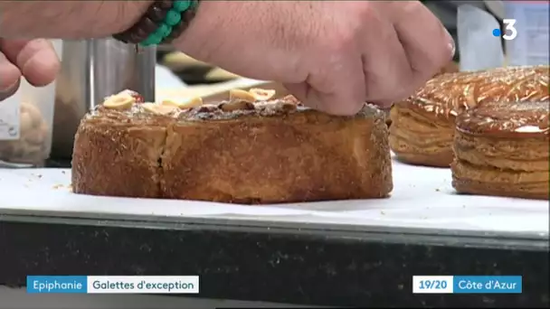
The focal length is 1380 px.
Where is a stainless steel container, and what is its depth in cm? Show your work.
Location: (96, 82)
Edges: (51, 155), (154, 47)
Apparent size = √((154 − 51)² + (155 − 47)²) = 149 px
Real size ≈ 9.5 cm
Distance = focal length × real size ÷ apparent size = 1380 × 9.5 ÷ 149 = 88.0 cm
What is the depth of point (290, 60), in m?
0.57
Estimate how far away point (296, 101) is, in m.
0.61
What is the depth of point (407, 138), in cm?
71.8
